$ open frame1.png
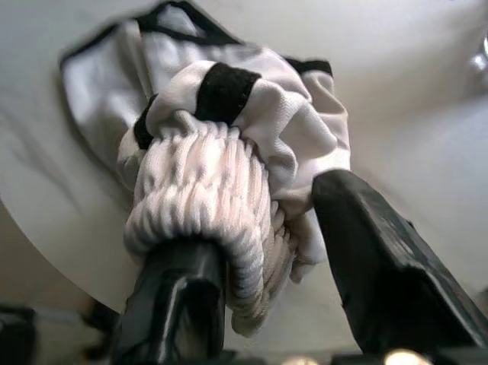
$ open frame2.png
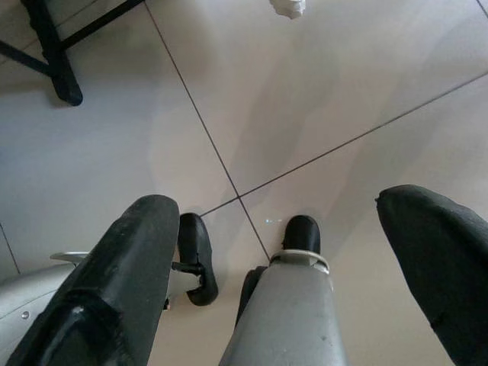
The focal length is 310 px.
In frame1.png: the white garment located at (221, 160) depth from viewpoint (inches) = 3.1
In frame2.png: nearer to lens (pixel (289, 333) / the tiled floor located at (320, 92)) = pixel (289, 333)
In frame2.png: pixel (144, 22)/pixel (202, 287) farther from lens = pixel (144, 22)
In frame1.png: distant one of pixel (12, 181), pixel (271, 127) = pixel (12, 181)
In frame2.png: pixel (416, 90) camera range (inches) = 23.9
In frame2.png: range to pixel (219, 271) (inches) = 25.8
